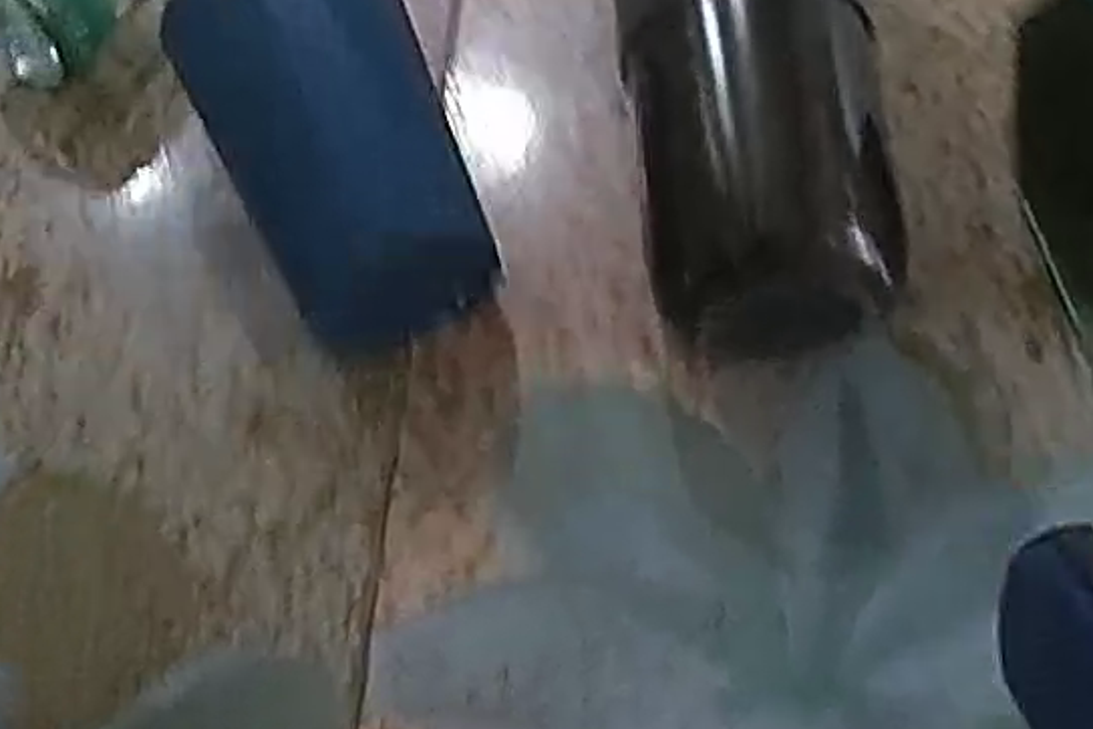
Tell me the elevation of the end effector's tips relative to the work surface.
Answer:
I'd estimate 0.172 meters.
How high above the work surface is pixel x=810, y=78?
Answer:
Its height is 0.067 meters.
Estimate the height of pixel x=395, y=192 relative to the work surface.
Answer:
Its height is 0.056 meters.
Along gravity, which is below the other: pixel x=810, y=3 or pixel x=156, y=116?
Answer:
Pixel x=156, y=116 is lower.
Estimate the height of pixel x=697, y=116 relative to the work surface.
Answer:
Its height is 0.060 meters.
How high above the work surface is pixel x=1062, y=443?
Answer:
It's 0.000 meters up.
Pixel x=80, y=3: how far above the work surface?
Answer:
It's 0.038 meters up.
